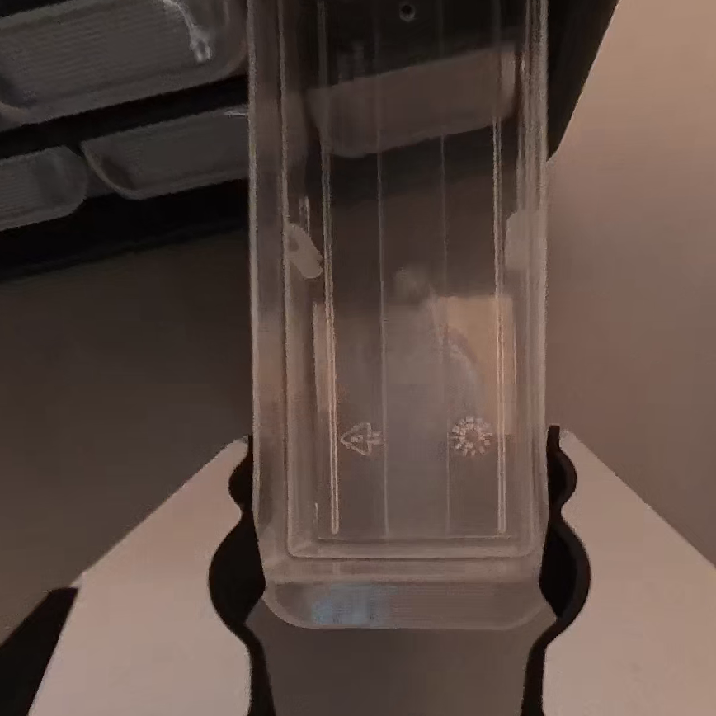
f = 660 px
Depth reading at pixel (378, 11)? Round it.
Answer: Around 0.16 metres.
Depth reading at pixel (200, 176)? Round it.
Answer: Around 0.20 metres.
Depth reading at pixel (666, 669)? Round it.
Answer: Around 0.07 metres.
Depth reading at pixel (631, 560)? Round it.
Answer: Around 0.09 metres.
Depth reading at pixel (652, 388)? Round it.
Answer: Around 0.22 metres.
